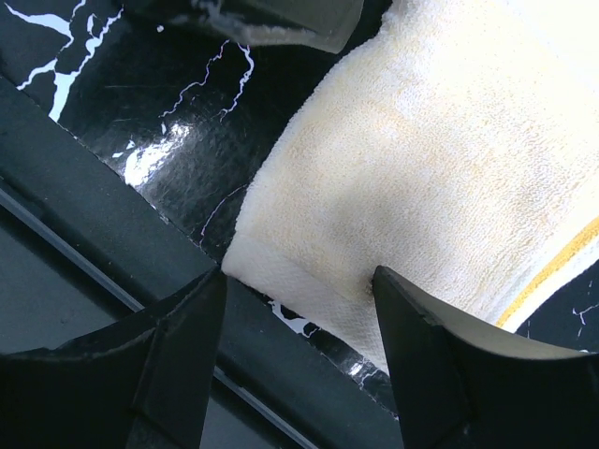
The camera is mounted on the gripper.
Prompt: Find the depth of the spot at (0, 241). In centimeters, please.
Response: It's 13.8 cm away.

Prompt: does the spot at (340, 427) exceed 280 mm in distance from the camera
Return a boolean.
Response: False

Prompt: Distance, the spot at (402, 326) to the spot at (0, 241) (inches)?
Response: About 5.9 in.

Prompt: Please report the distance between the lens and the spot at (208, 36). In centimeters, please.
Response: It's 13.7 cm away.

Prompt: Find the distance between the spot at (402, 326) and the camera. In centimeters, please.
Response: Approximately 10.9 cm.

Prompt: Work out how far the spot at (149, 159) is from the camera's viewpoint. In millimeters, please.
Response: Roughly 141 mm.

